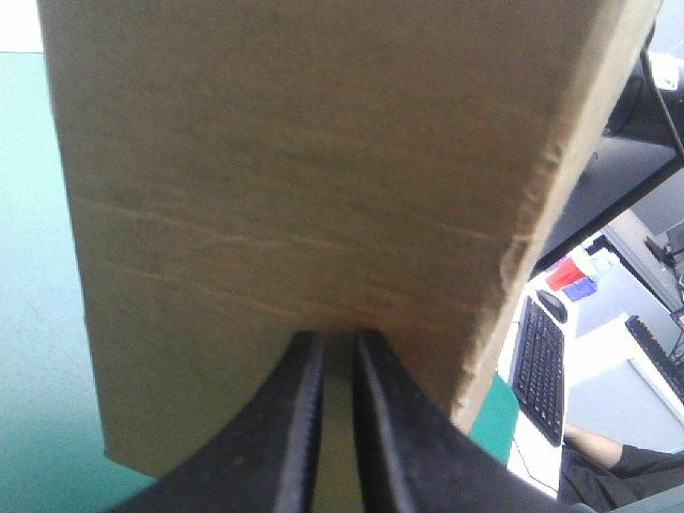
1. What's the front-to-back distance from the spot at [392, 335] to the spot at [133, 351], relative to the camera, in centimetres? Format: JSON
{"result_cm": 2.9}
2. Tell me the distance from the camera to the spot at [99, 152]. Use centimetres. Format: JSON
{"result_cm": 11.7}
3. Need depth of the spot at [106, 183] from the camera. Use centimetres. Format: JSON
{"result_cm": 12.1}
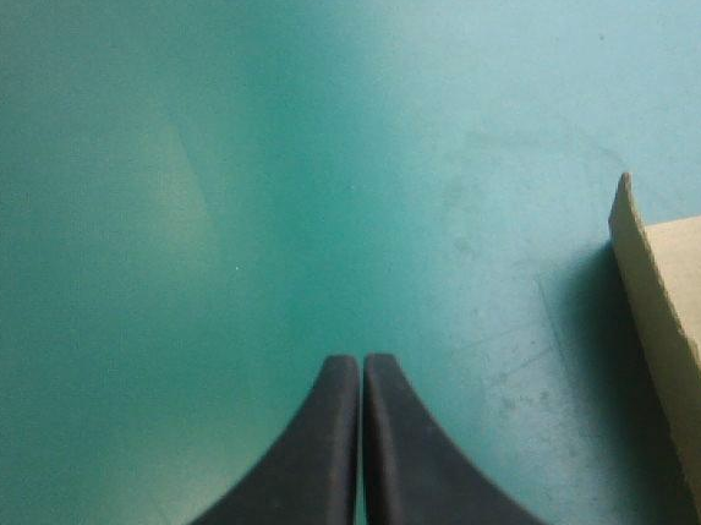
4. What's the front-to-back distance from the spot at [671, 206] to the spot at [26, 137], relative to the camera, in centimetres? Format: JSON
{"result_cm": 7.3}
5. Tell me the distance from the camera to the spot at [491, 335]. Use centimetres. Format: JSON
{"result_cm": 28.9}
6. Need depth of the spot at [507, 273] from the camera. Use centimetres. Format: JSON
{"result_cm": 29.5}
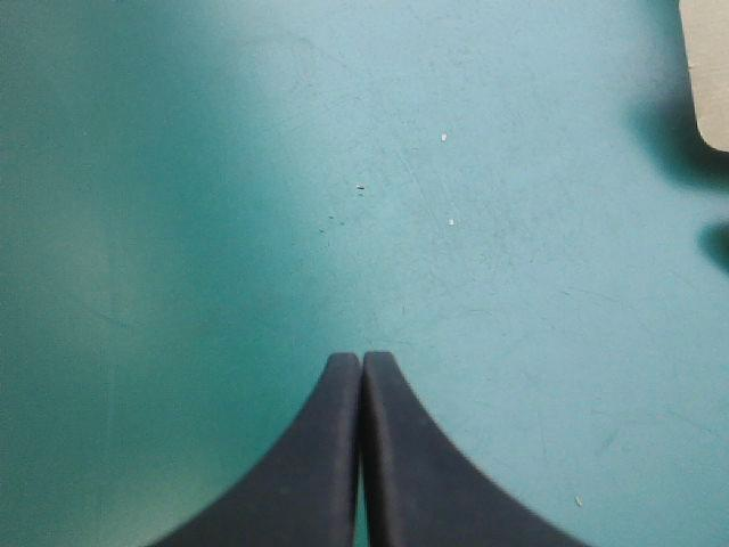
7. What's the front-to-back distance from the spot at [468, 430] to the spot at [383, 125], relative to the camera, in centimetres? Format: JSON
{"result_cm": 9.3}
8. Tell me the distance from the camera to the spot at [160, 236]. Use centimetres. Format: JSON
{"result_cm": 43.1}
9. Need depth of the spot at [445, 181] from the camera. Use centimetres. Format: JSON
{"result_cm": 42.9}
